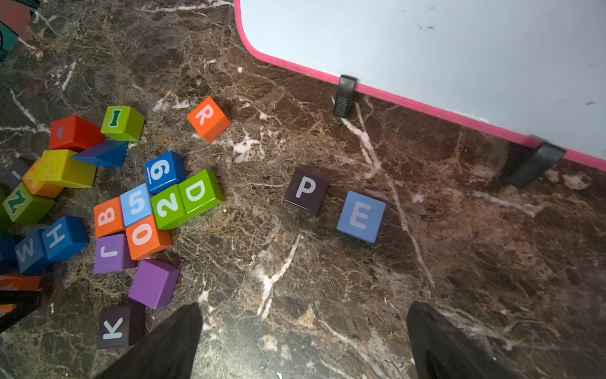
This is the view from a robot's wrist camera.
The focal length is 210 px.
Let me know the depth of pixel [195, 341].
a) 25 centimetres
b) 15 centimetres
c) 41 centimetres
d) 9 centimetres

d) 9 centimetres

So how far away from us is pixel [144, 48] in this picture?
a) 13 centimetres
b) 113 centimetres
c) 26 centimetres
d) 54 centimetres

c) 26 centimetres

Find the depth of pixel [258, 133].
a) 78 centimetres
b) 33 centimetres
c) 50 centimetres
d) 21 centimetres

d) 21 centimetres

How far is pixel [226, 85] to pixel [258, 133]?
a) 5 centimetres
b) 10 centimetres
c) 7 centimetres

c) 7 centimetres

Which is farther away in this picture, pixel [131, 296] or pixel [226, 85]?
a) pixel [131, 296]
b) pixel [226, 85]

b) pixel [226, 85]

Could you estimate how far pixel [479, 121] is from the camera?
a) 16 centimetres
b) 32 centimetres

a) 16 centimetres

